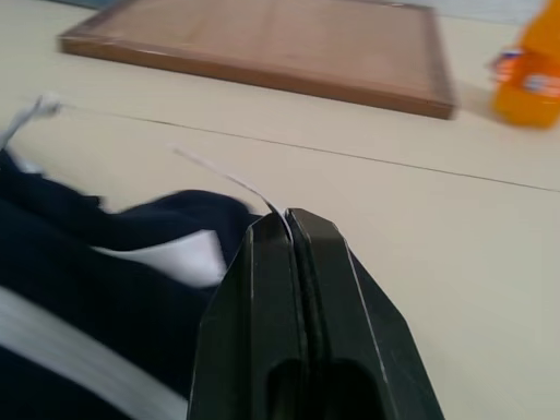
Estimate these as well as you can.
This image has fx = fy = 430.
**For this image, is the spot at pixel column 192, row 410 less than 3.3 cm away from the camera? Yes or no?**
No.

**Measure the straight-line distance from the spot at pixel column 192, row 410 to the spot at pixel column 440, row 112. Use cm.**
37 cm.

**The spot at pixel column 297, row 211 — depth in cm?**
9 cm.

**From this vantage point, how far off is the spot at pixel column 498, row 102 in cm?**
38 cm.

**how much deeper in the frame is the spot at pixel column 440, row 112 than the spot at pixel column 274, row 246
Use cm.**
30 cm.

